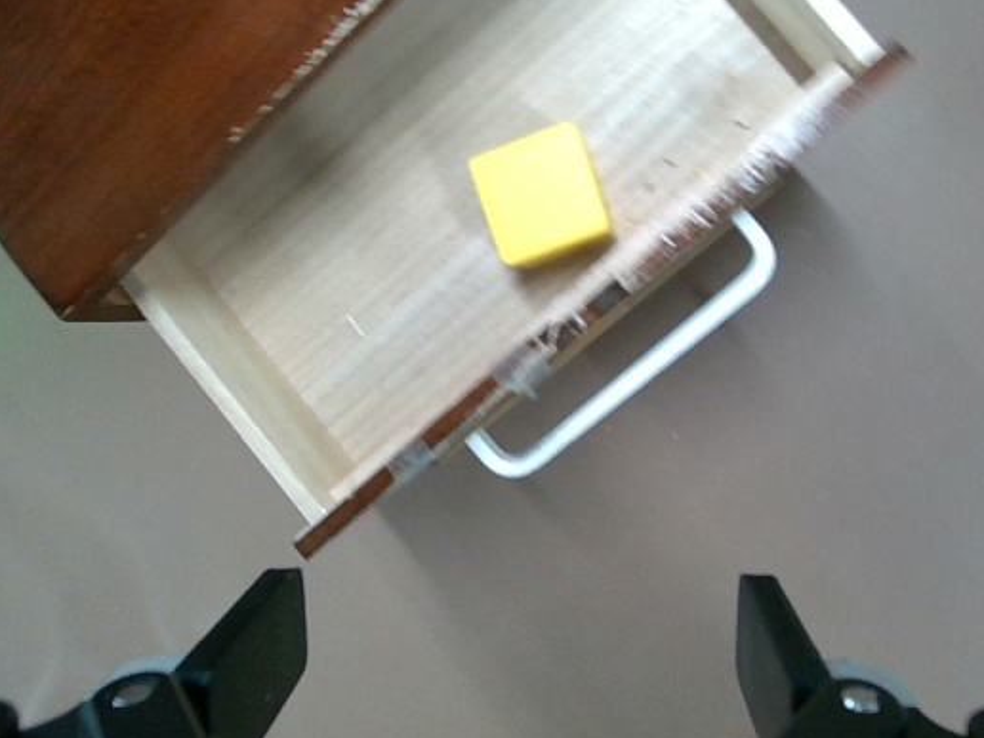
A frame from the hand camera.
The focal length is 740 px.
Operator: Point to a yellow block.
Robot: (538, 193)
